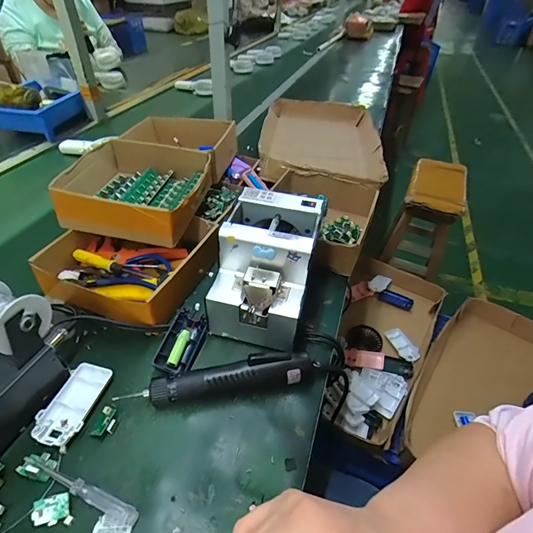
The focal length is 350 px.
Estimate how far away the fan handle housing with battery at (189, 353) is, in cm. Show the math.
Opposite edges: (198, 308), (166, 373)
Physical size parallel to the image plane ≈ 9.8 cm
Size in the image = √((198 - 166)² + (373 - 308)²) = 72 px
Depth = focal length · physical size / size in the image = 350 · 9.8 / 72 = 47.6 cm
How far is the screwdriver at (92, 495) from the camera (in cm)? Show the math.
Opposite edges: (23, 459), (138, 518)
Physical size parallel to the image plane ≈ 12.9 cm
Size in the image = √((138 - 23)² + (518 - 459)²) = 129 px
Depth = focal length · physical size / size in the image = 350 · 12.9 / 129 = 35.0 cm
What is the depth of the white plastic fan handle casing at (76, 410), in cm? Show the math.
Opposite edges: (104, 367), (40, 443)
Physical size parallel to the image plane ≈ 11.7 cm
Size in the image = √((104 - 40)² + (443 - 367)²) = 99 px
Depth = focal length · physical size / size in the image = 350 · 11.7 / 99 = 41.4 cm
